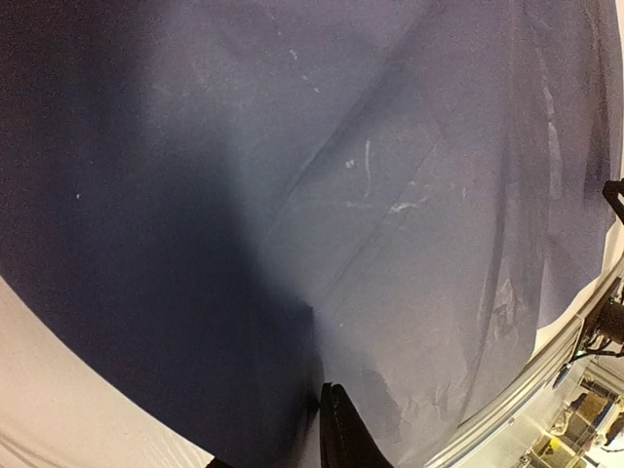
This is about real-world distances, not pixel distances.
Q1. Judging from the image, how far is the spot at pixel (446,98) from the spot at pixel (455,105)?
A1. 0.8 cm

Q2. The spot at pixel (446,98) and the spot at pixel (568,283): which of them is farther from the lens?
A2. the spot at pixel (568,283)

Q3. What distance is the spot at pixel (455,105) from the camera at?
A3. 15.3 cm

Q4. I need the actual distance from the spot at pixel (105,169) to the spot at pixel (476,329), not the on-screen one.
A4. 23.8 cm

